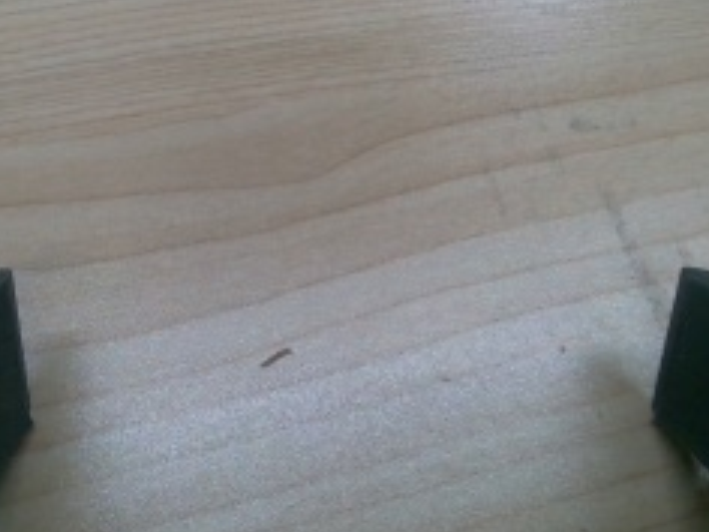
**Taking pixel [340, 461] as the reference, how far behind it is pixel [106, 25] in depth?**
3 cm

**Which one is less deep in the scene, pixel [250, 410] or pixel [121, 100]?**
pixel [250, 410]

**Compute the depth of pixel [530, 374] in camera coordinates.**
10 cm

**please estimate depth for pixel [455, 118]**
12 cm

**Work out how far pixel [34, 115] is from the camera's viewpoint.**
12 cm

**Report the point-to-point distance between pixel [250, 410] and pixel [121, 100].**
6 cm

